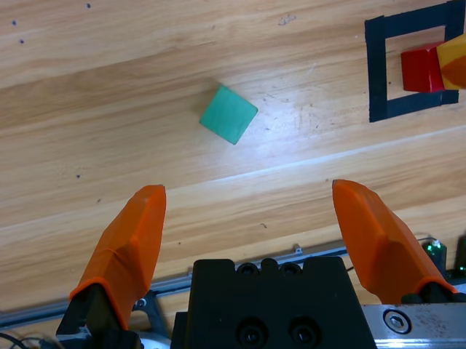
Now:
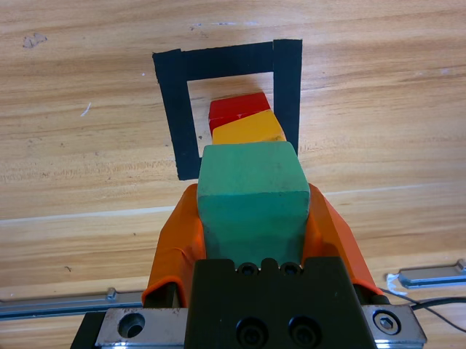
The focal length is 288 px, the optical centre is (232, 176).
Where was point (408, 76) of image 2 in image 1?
out of view
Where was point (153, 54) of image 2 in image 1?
[365, 21]
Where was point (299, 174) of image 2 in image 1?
out of view
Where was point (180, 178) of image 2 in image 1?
[370, 120]
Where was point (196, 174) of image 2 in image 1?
[383, 115]
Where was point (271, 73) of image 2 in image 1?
[444, 26]
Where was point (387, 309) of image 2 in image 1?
on the gripper
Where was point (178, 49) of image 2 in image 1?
[382, 16]
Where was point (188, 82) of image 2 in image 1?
[386, 39]
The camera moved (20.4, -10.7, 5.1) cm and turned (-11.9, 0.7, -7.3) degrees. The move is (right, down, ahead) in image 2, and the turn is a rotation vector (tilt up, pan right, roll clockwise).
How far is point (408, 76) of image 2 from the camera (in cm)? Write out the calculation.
Match in image 1: out of view, so can't triangulate
Estimated depth: about 20.7 cm
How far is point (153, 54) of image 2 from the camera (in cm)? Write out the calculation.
Match in image 1: (365, 21)
Lens distortion: small
Corrected for the turn = (365, 21) rotated by (11.9, -0.7, 7.3) degrees = (405, -44)
Shift in x = 405 - 153 = 252 px
Pixels from centre = 405 - 232 = 173 px
Depth = (focal length * move right - pixels from centre * move ahead) / shift = (288 * 20.4 - 173 * 5.1) / 252 = (5875.2 - 882.3) / 252 = 4992.9 / 252 = 19.8 cm
